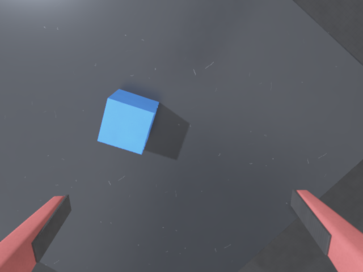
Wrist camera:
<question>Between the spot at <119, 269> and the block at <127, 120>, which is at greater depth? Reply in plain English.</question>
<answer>Between the spot at <119, 269> and the block at <127, 120>, the greater distance from the camera belongs to the spot at <119, 269>.</answer>
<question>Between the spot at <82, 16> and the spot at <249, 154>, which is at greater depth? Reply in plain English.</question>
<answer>Between the spot at <82, 16> and the spot at <249, 154>, the greater distance from the camera belongs to the spot at <249, 154>.</answer>
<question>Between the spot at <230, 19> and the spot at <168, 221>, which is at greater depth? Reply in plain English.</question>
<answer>Between the spot at <230, 19> and the spot at <168, 221>, the greater distance from the camera belongs to the spot at <168, 221>.</answer>
